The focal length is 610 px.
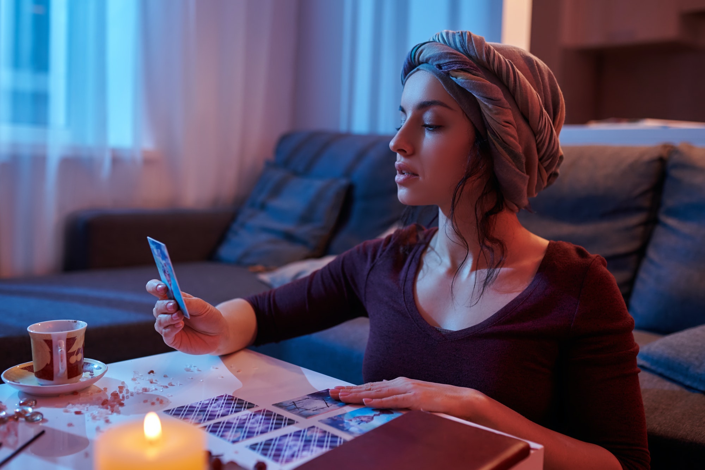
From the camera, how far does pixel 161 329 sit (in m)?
0.94

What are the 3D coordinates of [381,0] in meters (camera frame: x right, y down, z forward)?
(0.14, -1.12, 2.93)

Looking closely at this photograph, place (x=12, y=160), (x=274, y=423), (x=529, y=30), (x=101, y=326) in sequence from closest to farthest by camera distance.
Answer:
(x=274, y=423) → (x=101, y=326) → (x=12, y=160) → (x=529, y=30)

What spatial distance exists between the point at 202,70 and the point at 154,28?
29 cm

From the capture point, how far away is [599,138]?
93.6 inches

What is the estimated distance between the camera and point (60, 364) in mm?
836

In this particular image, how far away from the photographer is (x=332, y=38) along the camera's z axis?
316 cm

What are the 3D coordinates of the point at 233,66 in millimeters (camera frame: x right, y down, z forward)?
(-568, -802, 2914)

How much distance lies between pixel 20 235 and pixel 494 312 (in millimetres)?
1987

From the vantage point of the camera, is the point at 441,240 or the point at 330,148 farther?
the point at 330,148

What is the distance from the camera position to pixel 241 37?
2.92 m

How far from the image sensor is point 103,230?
7.52 feet

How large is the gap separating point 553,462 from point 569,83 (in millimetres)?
3656

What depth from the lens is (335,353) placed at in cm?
154

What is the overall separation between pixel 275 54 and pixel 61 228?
56.7 inches

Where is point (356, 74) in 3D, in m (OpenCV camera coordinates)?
(0.02, -0.79, 3.04)

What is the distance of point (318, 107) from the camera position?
10.8ft

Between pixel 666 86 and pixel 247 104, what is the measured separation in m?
2.80

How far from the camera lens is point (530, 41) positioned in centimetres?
350

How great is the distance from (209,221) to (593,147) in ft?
5.11

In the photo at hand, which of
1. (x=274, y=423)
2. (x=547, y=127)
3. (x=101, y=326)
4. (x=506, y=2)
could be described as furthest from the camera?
(x=506, y=2)

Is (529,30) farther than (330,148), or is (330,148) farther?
(529,30)

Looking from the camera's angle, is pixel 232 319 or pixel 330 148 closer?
pixel 232 319
